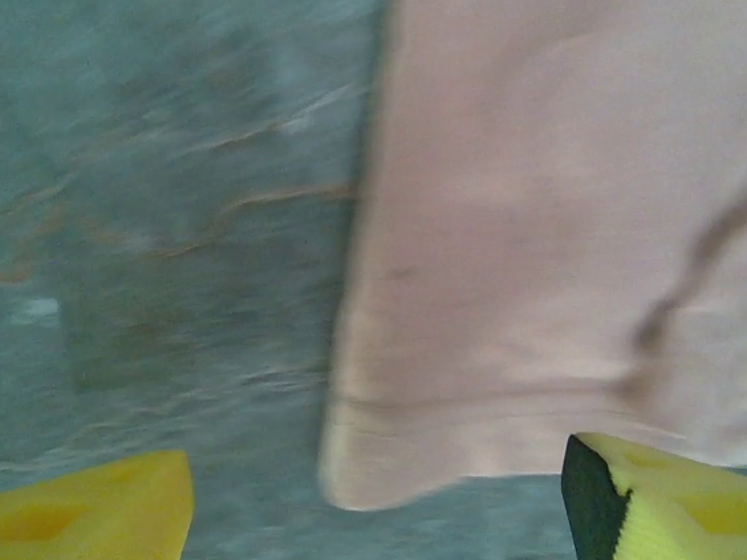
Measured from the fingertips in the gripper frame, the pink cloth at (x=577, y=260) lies 53 mm to the right, 14 mm up and 57 mm forward.
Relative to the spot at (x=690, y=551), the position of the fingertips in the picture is higher.
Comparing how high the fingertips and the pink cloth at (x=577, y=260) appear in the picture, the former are lower.
